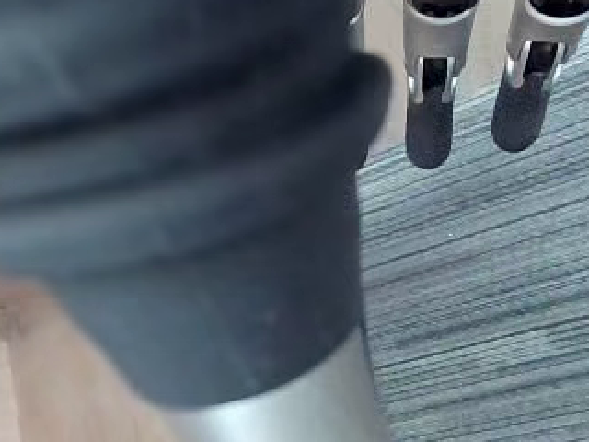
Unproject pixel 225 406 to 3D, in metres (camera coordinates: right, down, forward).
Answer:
(-0.009, 0.024, 0.072)

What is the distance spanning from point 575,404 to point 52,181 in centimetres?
57.8

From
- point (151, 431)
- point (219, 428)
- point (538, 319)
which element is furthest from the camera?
point (151, 431)

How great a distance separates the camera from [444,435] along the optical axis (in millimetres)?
566

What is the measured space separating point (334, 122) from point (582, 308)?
55.2 cm

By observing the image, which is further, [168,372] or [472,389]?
[472,389]

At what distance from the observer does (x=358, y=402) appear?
0.081 meters

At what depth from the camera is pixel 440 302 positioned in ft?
1.939

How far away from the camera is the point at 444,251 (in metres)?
0.598

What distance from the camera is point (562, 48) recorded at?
0.143 metres

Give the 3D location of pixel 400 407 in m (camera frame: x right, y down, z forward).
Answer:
(0.117, 0.208, 0.593)

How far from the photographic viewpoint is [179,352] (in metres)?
0.066

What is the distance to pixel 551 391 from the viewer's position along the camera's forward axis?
52.6 centimetres

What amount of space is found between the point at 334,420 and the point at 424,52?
0.109 m

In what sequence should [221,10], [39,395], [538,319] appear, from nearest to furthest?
[221,10] < [538,319] < [39,395]

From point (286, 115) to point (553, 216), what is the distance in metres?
0.561

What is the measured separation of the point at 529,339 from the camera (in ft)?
1.785

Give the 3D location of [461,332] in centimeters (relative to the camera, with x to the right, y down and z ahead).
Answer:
(17.9, 11.9, 57.6)

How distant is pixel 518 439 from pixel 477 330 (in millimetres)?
119

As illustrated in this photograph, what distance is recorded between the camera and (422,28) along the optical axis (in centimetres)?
14.0

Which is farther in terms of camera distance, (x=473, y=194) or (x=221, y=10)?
(x=473, y=194)
